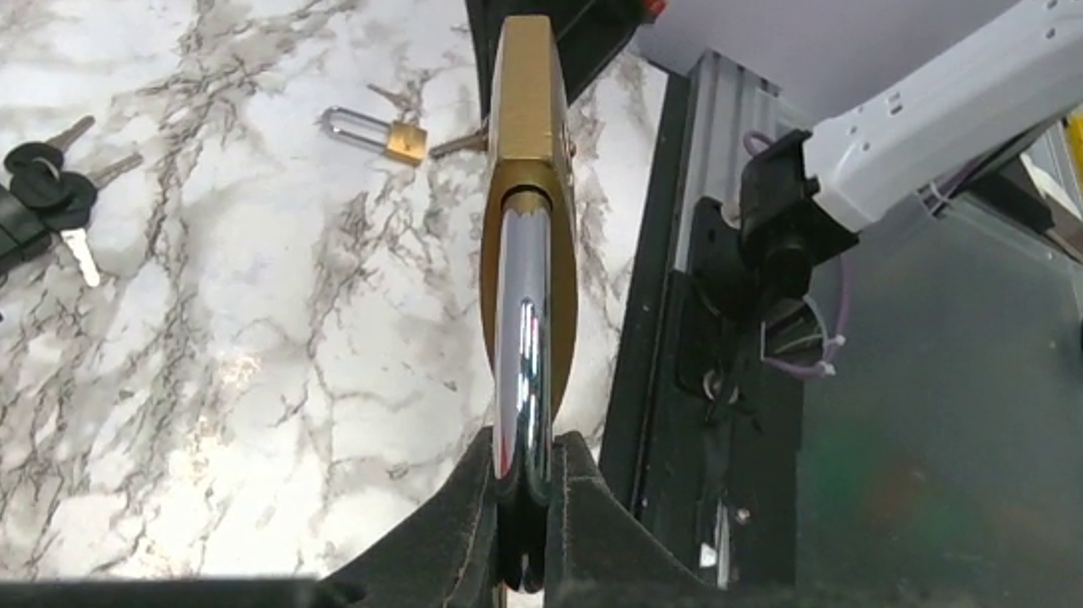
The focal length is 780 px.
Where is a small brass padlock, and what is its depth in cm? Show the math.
Position in the image: (400, 142)
Opposite edges: (323, 115), (426, 150)
Span in the image = √((426 − 323)² + (150 − 115)²) = 109 px
Real span ≈ 7.6 cm
Distance = focal length × real span / span in the image = 780 × 7.6 / 109 = 54.4 cm
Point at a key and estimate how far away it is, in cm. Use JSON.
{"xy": [34, 152], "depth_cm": 44.7}
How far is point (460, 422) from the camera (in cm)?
48.8
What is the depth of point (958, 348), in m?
0.744
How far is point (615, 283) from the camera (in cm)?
59.9
